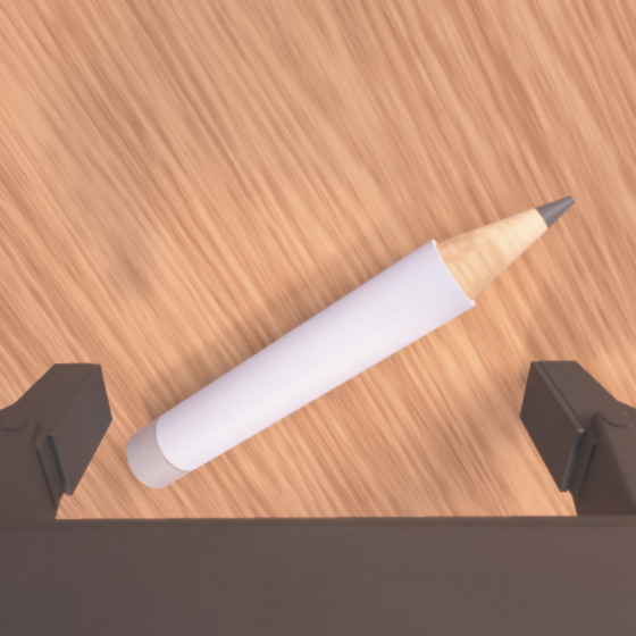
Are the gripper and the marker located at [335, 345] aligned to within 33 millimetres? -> Yes.
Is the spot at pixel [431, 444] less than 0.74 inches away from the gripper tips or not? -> No.
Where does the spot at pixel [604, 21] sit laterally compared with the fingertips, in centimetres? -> 6.1 centimetres right.
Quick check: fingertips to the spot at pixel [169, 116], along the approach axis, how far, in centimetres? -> 3.4 centimetres.
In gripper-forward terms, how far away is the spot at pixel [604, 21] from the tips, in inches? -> 0.7 inches.
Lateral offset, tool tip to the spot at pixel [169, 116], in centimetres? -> 3.7 centimetres left.
